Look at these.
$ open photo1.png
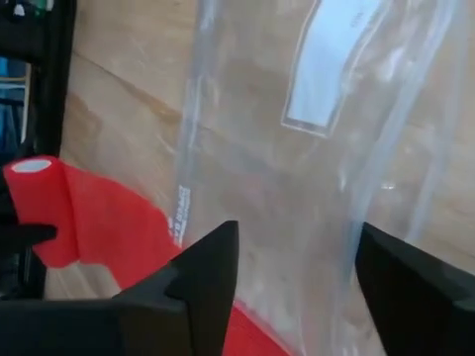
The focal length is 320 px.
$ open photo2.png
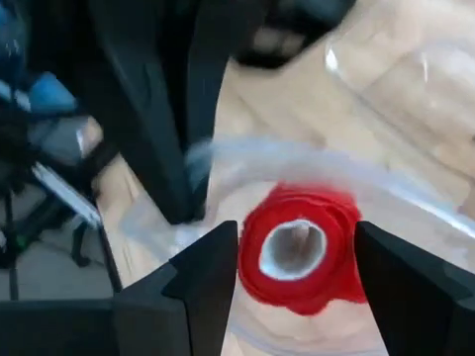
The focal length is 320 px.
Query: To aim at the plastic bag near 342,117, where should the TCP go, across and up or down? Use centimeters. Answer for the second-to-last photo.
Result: Just 2.2 cm right and 3.1 cm up.
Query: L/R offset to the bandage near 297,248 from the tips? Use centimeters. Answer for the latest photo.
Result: Close to 0.1 cm left.
